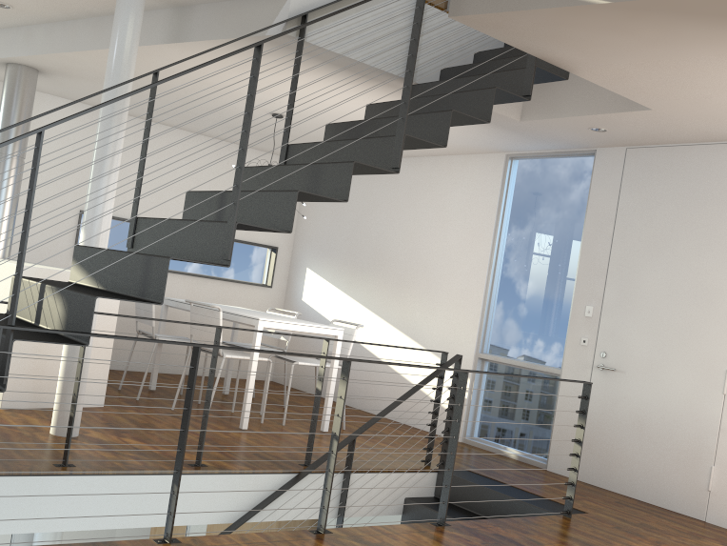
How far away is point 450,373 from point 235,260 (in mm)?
2615

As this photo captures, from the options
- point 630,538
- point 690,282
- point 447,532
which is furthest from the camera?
point 690,282

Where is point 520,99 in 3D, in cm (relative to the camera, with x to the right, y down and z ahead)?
(74, -81, 403)

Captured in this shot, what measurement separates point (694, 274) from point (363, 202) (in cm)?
324

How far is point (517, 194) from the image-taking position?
636 cm

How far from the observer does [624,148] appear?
5.63 m

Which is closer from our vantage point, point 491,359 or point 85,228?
point 85,228

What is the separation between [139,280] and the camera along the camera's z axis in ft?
10.1

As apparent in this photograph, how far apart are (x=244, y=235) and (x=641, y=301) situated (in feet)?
13.0

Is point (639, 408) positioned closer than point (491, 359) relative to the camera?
Yes

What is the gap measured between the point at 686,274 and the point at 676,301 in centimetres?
17

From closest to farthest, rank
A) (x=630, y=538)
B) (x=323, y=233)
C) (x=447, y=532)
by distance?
(x=447, y=532)
(x=630, y=538)
(x=323, y=233)

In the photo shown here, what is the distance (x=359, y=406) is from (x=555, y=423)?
6.72ft

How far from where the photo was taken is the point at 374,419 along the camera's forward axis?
4.74m

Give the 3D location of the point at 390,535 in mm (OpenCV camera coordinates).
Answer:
(113, 1093, 3508)

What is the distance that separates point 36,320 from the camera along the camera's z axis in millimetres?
3158

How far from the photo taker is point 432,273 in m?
6.83

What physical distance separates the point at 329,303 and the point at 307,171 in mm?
4244

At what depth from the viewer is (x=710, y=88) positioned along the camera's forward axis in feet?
13.5

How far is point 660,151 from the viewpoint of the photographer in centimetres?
543

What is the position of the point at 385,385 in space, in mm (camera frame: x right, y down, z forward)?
(186, 942, 7072)

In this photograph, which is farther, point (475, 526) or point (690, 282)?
point (690, 282)

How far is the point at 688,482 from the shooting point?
16.3ft
